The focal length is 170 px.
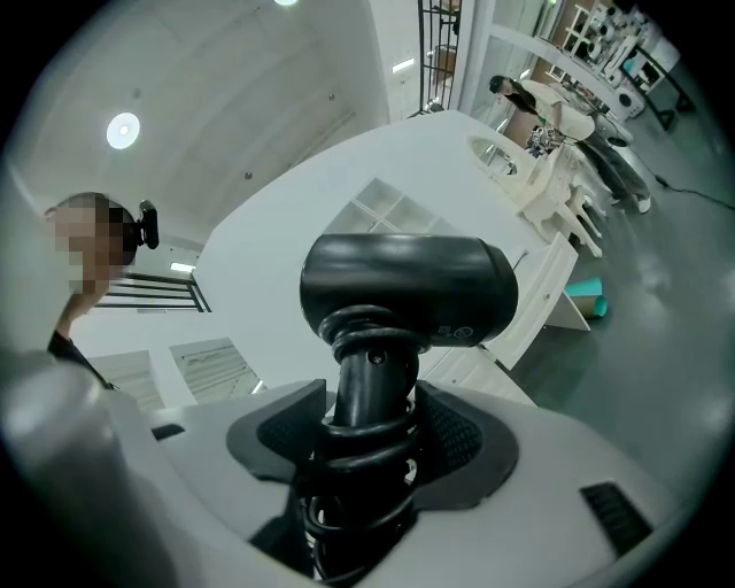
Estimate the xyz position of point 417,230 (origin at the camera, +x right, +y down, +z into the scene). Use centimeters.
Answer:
(41.8, -54.0, 141.1)

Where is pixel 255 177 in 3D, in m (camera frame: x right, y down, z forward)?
(-2.834, -2.893, 3.393)

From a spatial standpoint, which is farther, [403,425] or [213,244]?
[213,244]

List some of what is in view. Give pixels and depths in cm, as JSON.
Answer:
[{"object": "black hair dryer", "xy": [405, 287], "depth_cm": 8.9}]

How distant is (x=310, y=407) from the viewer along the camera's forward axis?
82mm

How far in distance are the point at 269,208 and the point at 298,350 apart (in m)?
1.62

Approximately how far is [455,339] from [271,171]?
545.7 cm

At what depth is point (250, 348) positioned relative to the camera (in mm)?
1673

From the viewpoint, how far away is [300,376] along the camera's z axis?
1528 millimetres

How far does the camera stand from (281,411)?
60 millimetres

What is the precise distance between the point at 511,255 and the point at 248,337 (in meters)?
2.45

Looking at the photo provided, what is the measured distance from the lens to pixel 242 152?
9.744 ft

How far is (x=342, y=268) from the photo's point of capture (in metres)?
0.09

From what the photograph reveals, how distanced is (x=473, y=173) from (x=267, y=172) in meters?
4.71

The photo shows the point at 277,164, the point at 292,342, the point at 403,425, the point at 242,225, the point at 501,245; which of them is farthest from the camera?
the point at 277,164

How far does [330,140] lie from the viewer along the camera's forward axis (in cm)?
403.2

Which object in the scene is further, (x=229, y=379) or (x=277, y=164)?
(x=277, y=164)

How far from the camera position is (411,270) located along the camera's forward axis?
3.53 inches
